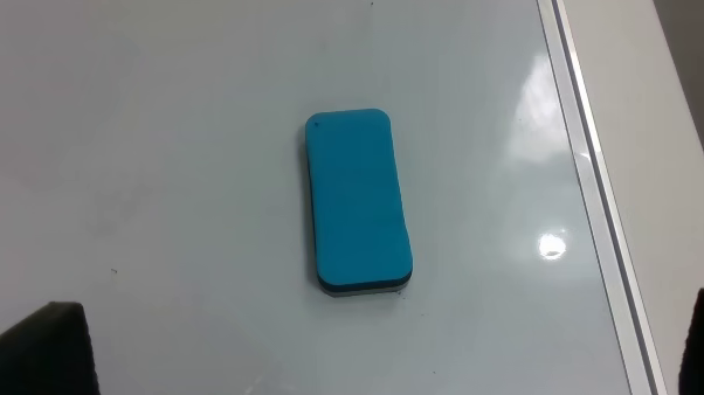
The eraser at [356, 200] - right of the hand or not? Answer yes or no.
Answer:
No
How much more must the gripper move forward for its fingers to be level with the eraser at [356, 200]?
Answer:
Around 296 mm
